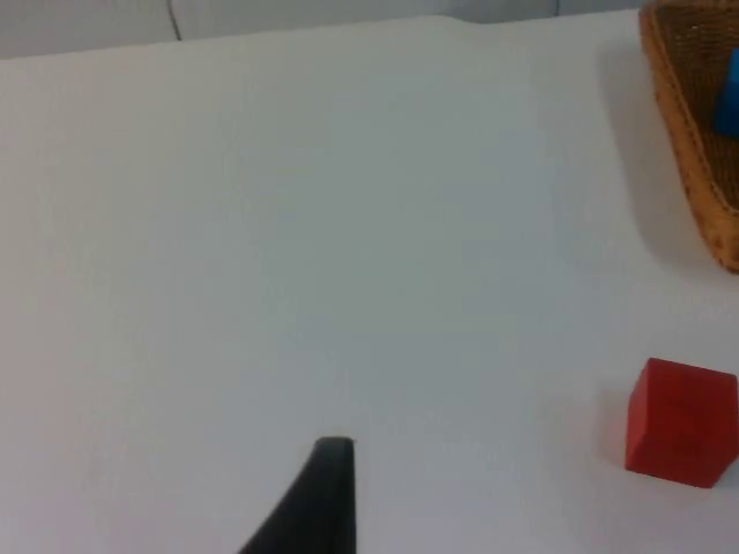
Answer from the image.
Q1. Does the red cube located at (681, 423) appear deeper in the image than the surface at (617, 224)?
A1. No.

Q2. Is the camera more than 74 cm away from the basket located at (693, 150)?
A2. No.

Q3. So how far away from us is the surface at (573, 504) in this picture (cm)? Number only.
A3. 40.9

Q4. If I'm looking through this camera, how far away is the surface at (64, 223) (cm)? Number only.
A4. 56.7

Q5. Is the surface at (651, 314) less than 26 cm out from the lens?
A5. No.

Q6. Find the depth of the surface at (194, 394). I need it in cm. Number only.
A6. 46.2

